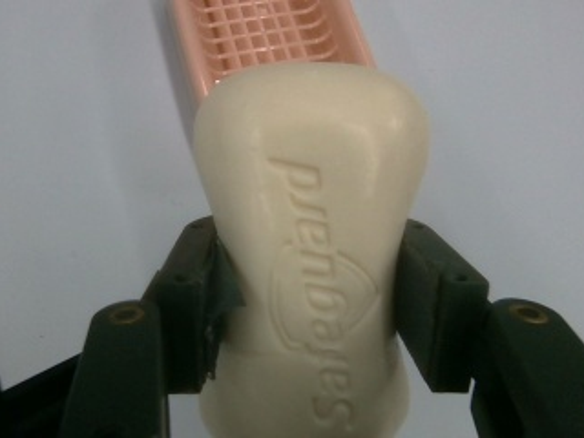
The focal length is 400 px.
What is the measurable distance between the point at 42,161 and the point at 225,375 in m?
0.149

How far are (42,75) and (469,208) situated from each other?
22.7cm

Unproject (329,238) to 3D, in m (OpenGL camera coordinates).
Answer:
(0.008, -0.004, -0.082)

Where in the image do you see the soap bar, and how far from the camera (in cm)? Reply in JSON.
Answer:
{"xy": [311, 239], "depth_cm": 8.2}

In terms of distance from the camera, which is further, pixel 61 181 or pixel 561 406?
pixel 61 181

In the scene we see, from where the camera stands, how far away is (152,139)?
0.620 ft

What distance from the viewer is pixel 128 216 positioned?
17.8cm

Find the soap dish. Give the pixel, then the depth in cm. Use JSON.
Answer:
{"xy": [274, 37], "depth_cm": 20.7}

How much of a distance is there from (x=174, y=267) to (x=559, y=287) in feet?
0.681

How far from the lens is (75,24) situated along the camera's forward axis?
19.8 centimetres

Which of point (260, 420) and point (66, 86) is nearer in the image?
point (260, 420)

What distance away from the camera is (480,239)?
8.18 inches

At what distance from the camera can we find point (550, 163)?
0.751 feet

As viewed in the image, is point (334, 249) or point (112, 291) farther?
point (112, 291)

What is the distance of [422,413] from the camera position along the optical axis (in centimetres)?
18.0

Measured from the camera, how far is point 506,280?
204 millimetres

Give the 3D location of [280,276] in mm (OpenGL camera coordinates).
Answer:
(-3, -12, -82)

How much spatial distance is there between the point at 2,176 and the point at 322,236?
0.168 metres

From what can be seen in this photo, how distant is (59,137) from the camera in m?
0.181
